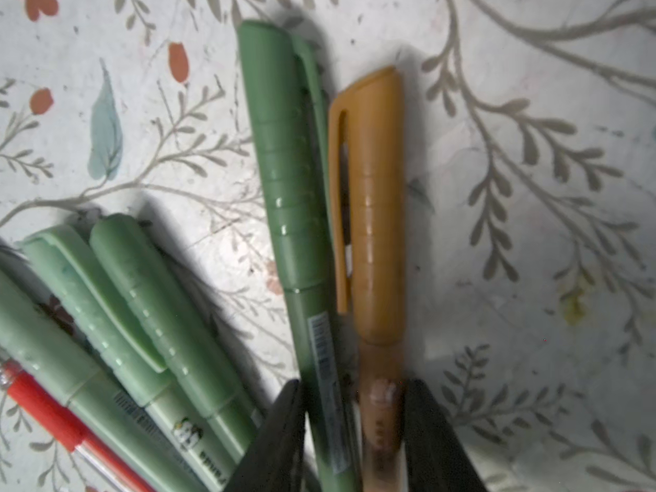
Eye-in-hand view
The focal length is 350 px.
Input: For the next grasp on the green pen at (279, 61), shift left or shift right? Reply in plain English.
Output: Horizontally, the green pen at (279, 61) is offset from the gripper to the left.
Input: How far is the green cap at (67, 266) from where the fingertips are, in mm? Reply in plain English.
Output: Measured at the fingertips, my distance to the green cap at (67, 266) is 89 mm.
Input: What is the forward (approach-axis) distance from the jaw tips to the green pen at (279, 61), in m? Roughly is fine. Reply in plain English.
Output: Along the tool axis, the green pen at (279, 61) sits beyond the tool tip by 0.02 m.
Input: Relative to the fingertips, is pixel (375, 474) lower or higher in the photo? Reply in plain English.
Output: In the photo, pixel (375, 474) appears lower than the fingertips.
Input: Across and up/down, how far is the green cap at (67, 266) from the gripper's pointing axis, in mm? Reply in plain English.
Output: Aligning the claw with the green cap at (67, 266) in the gripper frame takes 82 mm left and 29 mm up.
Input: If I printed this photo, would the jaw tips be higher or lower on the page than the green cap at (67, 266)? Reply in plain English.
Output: In the photo, the jaw tips appear lower than the green cap at (67, 266).
